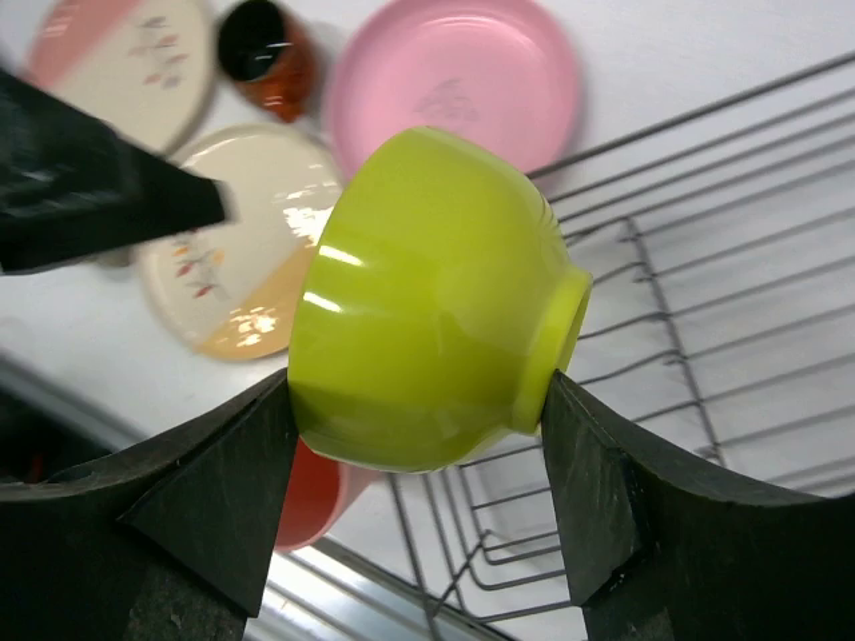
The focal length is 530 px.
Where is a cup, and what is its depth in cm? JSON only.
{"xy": [265, 56], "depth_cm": 44.6}
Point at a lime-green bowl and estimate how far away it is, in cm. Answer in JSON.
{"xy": [441, 313], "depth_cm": 12.1}
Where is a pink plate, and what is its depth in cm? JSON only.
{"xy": [482, 70], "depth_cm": 42.8}
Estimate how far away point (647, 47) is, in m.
0.40
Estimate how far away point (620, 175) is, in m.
0.40
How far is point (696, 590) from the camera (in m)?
0.06
